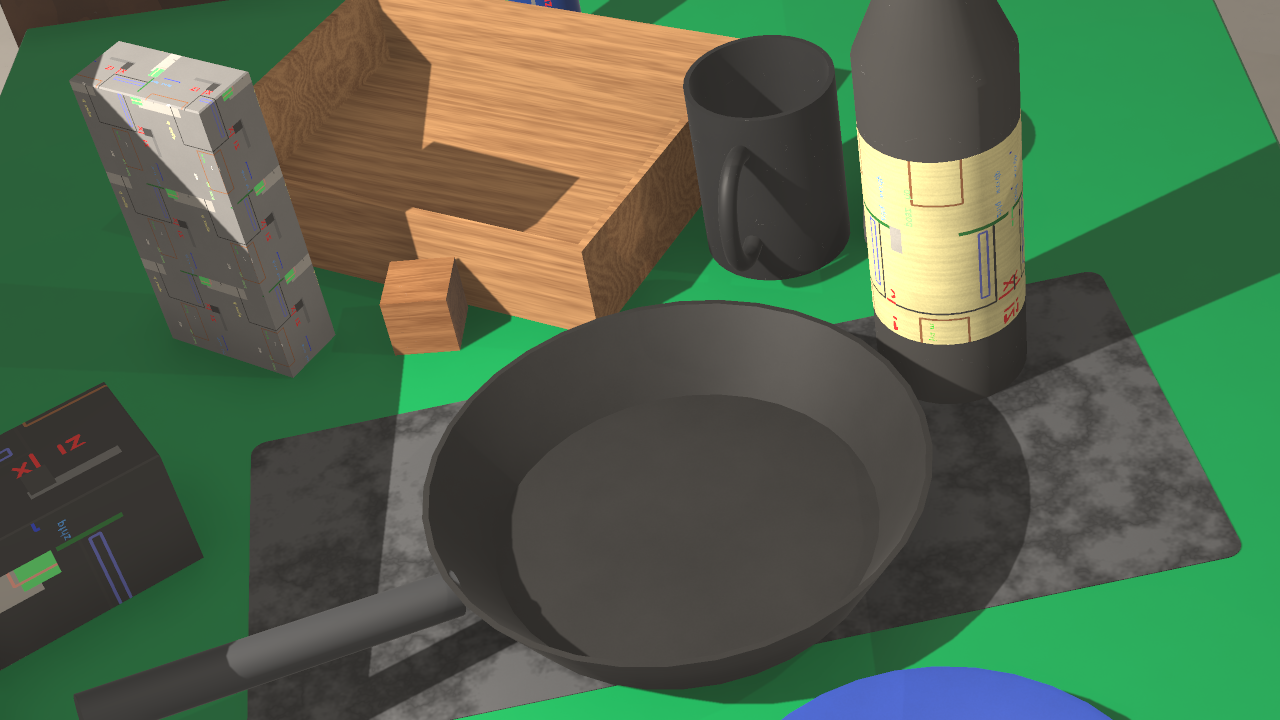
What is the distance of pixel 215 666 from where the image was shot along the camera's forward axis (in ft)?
2.775

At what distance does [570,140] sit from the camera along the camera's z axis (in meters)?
1.209

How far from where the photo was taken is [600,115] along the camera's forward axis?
4.017 ft

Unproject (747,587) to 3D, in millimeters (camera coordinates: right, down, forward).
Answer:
(50, 105, 914)

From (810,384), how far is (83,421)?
14.15 inches

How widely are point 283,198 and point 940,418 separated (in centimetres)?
36.0

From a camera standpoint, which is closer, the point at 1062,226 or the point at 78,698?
the point at 78,698

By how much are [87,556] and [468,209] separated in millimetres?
333

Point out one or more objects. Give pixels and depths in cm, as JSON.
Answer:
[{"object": "mug", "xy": [768, 157], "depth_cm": 103.0}, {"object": "bin", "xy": [490, 147], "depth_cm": 121.6}]

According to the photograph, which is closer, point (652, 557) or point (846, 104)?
point (652, 557)

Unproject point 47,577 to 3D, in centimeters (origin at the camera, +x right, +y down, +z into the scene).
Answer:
(-28.2, 10.3, 93.9)

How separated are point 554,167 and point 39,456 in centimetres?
37.4

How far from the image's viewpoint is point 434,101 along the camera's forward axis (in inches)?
49.78

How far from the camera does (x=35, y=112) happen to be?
1333 mm

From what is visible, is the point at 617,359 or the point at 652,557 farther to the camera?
the point at 617,359

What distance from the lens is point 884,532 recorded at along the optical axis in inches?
36.13

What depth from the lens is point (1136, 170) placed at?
1.109 m

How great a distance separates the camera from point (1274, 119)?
217.8 centimetres
